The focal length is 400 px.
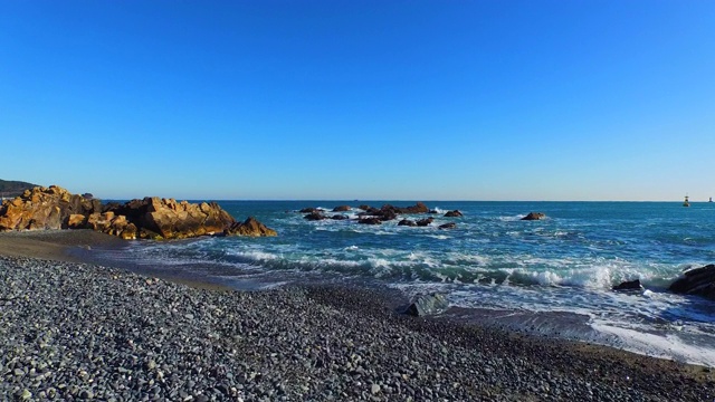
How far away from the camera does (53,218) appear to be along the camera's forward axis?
3431 centimetres

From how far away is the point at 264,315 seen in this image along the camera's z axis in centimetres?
935

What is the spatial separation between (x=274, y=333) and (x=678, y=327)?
1012 cm

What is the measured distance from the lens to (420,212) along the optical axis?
74.3 meters

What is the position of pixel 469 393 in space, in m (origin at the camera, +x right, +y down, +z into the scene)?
(1.71, 2.93, 6.12)

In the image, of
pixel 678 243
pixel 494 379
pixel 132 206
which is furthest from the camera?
pixel 132 206

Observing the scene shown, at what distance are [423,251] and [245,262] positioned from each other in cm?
1011

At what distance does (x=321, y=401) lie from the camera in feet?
17.7

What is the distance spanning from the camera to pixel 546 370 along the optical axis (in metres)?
7.43

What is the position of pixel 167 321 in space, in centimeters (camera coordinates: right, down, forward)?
(-383, 241, 810)

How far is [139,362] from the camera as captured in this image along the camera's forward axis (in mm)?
5902

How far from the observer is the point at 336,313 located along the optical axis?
1051 cm

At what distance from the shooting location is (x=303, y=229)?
40.3 meters

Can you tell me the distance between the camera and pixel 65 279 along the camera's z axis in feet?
37.9

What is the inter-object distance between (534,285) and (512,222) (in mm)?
39684

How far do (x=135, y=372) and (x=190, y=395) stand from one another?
108 centimetres

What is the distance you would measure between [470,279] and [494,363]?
8.61 m

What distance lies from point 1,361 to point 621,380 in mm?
9786

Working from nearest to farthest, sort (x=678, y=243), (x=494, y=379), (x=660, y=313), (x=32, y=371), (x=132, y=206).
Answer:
(x=32, y=371) < (x=494, y=379) < (x=660, y=313) < (x=678, y=243) < (x=132, y=206)

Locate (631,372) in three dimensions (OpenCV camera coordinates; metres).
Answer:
(5.11, 3.19, 7.50)

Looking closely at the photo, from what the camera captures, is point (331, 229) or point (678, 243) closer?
point (678, 243)

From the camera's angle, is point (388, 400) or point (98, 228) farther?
point (98, 228)

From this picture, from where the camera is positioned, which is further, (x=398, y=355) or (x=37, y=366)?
(x=398, y=355)
